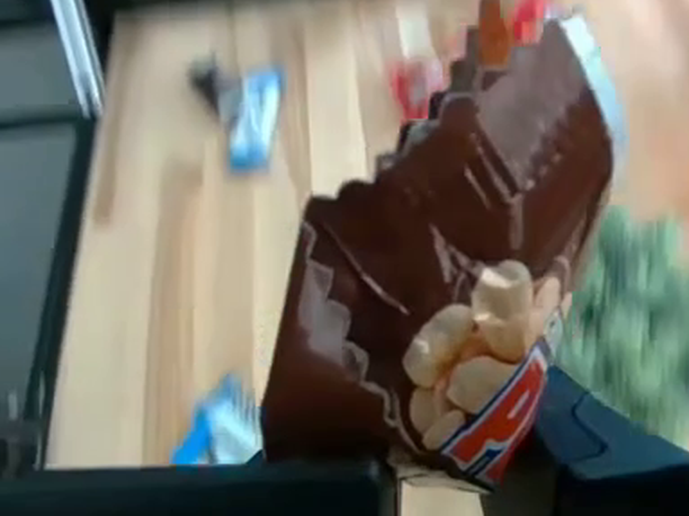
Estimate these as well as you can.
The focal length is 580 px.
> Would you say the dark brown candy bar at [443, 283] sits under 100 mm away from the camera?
Yes.
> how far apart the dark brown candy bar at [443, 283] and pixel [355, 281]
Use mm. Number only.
10
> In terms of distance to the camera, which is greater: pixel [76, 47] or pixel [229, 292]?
pixel [76, 47]
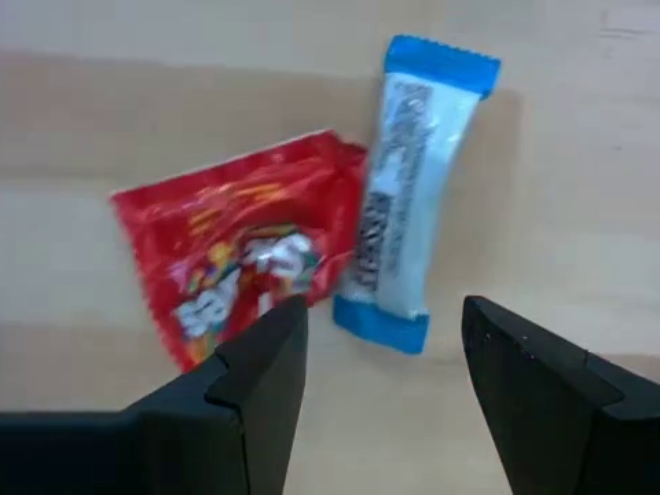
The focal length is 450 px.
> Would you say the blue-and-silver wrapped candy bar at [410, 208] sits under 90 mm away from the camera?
No.
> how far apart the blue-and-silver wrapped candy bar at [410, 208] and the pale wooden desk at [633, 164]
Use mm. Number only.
83
